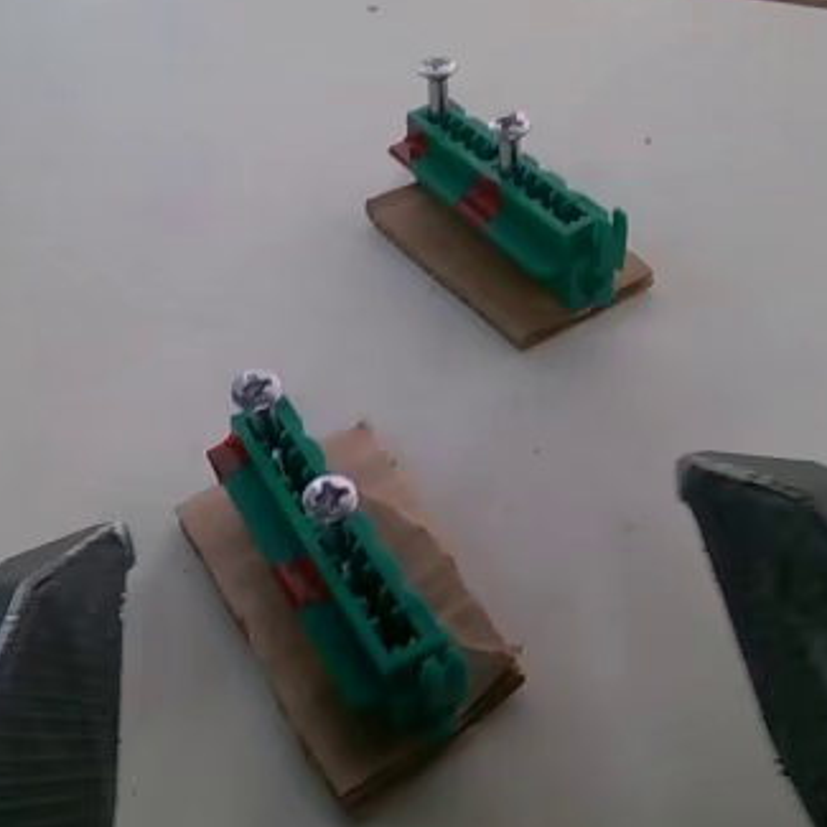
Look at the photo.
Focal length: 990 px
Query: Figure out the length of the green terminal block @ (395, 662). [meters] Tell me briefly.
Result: I'd say 0.05 m.
